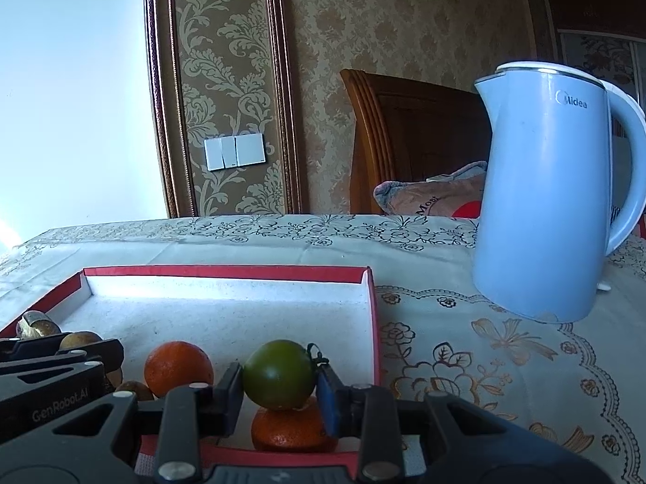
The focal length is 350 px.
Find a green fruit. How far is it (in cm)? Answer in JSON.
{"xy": [280, 372], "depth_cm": 13.2}
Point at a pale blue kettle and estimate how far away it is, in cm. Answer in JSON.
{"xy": [545, 235], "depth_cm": 23.4}
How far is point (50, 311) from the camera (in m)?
0.31
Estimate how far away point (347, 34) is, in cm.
99.4
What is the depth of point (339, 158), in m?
1.16
